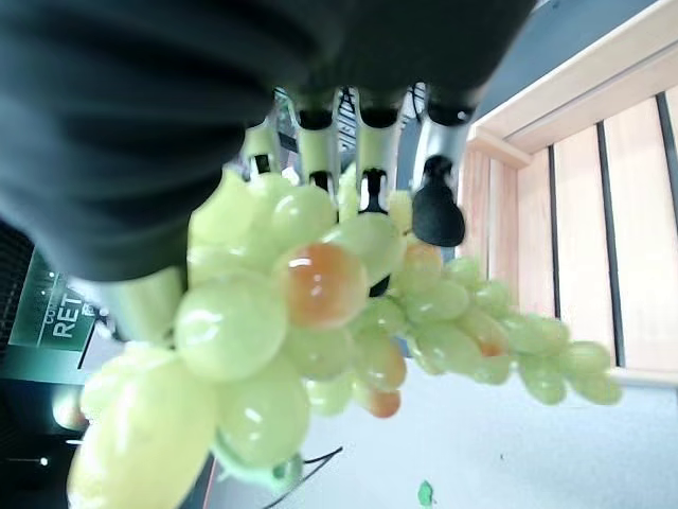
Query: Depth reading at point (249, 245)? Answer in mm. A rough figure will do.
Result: 103 mm.
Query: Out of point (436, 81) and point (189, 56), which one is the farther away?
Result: Point (436, 81).
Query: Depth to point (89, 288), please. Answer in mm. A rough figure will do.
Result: 68 mm.
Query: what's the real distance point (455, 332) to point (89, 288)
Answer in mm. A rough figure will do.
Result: 112 mm.
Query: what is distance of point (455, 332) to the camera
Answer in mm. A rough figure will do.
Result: 123 mm.
